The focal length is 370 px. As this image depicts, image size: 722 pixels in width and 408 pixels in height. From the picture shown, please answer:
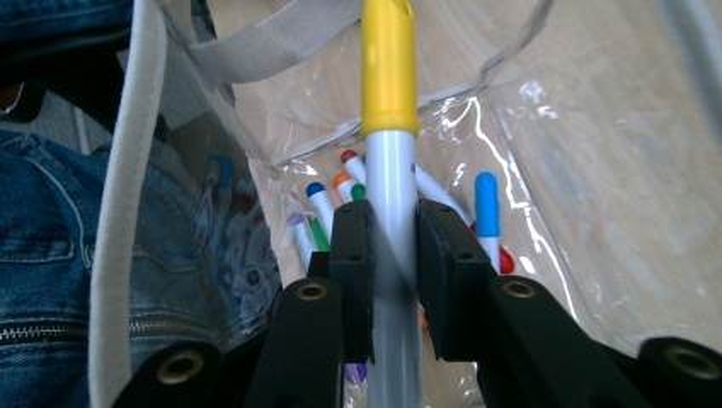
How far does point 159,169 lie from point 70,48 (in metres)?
0.127

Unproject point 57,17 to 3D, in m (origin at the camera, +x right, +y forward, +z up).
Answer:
(-0.253, 0.308, 0.156)

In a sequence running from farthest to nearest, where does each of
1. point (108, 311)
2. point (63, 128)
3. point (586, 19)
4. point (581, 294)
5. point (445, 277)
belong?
point (63, 128)
point (586, 19)
point (581, 294)
point (108, 311)
point (445, 277)

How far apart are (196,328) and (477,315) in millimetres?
241

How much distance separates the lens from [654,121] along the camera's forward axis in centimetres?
30.9

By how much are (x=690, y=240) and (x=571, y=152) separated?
0.366 feet

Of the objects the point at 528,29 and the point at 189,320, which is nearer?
the point at 528,29

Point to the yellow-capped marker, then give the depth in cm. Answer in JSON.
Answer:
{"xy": [390, 170], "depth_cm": 10.7}

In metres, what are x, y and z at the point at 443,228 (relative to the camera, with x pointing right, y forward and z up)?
(0.020, 0.089, -0.006)

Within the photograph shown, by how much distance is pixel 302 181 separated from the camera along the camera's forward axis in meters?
0.309

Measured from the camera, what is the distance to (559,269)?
0.287m

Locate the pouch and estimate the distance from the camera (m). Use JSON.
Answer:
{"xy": [528, 128], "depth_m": 0.312}

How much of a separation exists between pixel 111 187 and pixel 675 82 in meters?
0.412

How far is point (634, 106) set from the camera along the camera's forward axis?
0.312 meters

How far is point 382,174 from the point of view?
0.355ft

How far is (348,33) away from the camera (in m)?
0.337

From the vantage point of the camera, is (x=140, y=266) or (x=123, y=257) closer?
(x=123, y=257)

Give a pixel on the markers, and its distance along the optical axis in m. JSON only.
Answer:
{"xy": [484, 204], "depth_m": 0.267}

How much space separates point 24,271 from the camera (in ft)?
0.729

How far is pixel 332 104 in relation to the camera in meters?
0.323
